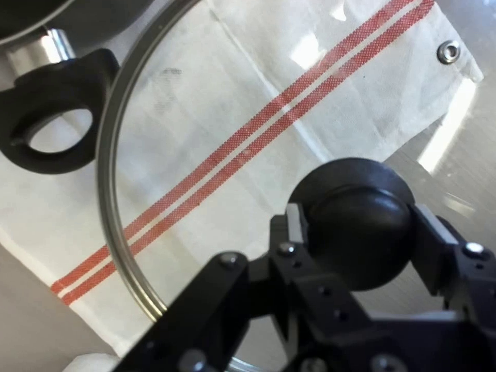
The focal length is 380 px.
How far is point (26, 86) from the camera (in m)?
0.205
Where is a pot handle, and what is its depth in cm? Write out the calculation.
Pixel: (64, 86)
Edge pixels: (27, 169), (64, 35)
Span in pixels = √((64 - 27)² + (169 - 35)²) = 139 px
Physical span ≈ 7.8 cm
Depth = focal length · physical span / span in pixels = 380 · 7.8 / 139 = 21.3 cm
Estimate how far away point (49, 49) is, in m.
0.207
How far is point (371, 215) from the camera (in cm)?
15.2
